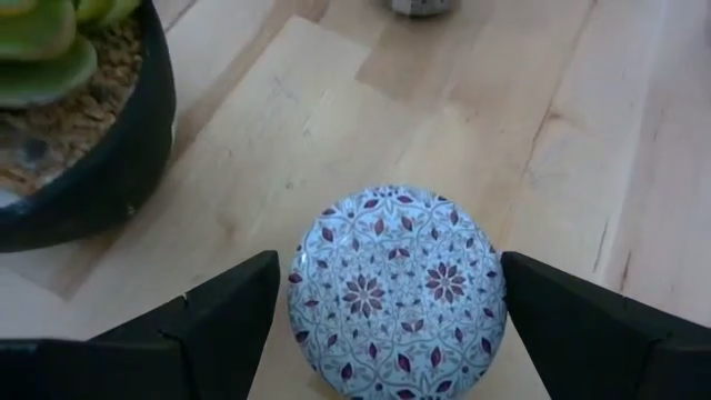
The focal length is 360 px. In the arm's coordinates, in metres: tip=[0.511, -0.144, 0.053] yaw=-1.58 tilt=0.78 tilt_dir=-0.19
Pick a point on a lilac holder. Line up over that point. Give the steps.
Lilac holder: at (397, 291)
Spot straight below the gripper: (391, 265)
Gap right in the image ≈ 0.000 m
Gap up in the image ≈ -0.009 m
Image right, in the arm's axes = (cos(yaw), sin(yaw)) = (cos(-1.58), sin(-1.58)) = (-0.009, -1.000)
Image up, in the arm's axes = (-sin(yaw), cos(yaw)) = (1.000, -0.009)
Move = gap right × image right + gap up × image up = 0.000 × (-0.009, -1.000) + (-0.009) × (1.000, -0.009) = (-0.009, 0.000) m
New position = tip + move = (0.511, -0.144) + (-0.009, 0.000) = (0.502, -0.144) m
Length of the move = √((-0.009)² + 0.000²) = 0.009 m
Lined up already (within 0.02 m)? 0.009 < 0.02, so yes
